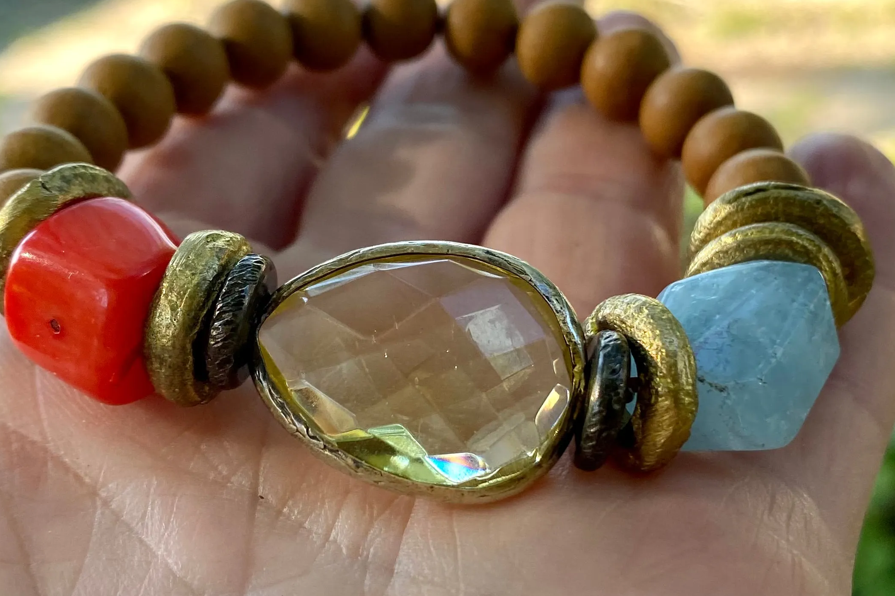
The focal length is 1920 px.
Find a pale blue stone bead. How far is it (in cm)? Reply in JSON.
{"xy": [754, 351], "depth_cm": 14.0}
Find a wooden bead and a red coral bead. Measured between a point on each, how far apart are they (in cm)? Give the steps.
Wooden bead: at (34, 151), depth ≈ 15.9 cm
Red coral bead: at (88, 295), depth ≈ 13.9 cm
Difference in the image plane ≈ 1.4 cm
Depth difference = 15.9 − 13.9 = 2.0 cm
Total distance = √(difference in the image plane² + depth difference²) = √(1.4² + 2.0²) = 2.4 cm
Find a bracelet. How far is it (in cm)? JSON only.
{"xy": [423, 311], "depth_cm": 13.9}
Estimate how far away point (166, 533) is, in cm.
13.4
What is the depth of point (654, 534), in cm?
12.9
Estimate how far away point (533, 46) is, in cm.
18.2
